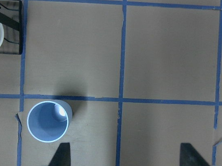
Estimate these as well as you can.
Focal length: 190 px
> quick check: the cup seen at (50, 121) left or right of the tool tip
Left.
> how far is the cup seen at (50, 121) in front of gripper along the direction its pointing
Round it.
28 cm.
